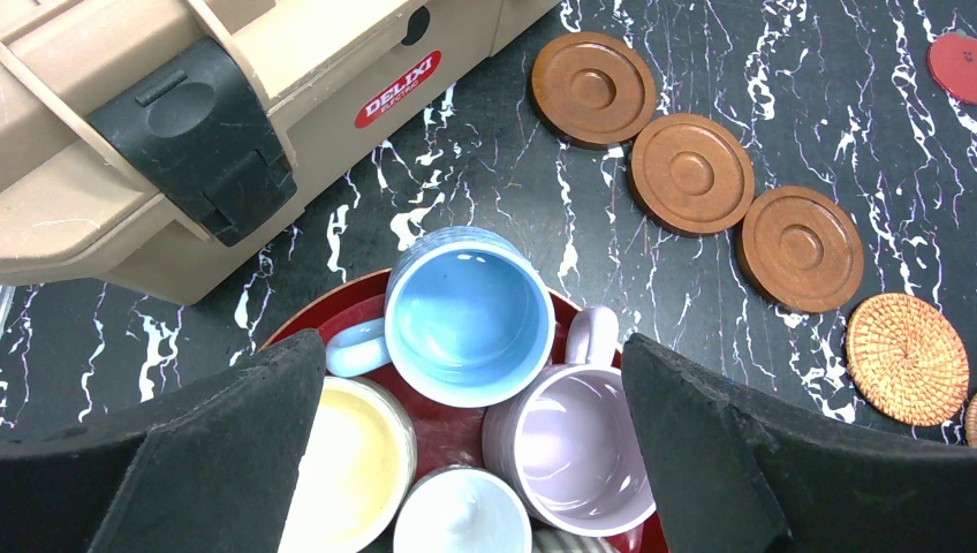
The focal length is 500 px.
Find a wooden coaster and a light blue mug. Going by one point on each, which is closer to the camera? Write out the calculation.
Wooden coaster: pixel (690, 175), depth ≈ 41.6 cm
Light blue mug: pixel (462, 331), depth ≈ 33.1 cm
Compare the depths: 33.1 < 41.6
Closer to the camera: light blue mug
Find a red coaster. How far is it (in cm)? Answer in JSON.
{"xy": [951, 57], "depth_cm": 49.4}
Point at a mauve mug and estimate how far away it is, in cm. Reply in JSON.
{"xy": [561, 449], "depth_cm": 33.3}
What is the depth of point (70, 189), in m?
0.167
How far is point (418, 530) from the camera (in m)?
0.250
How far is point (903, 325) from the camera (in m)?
0.406
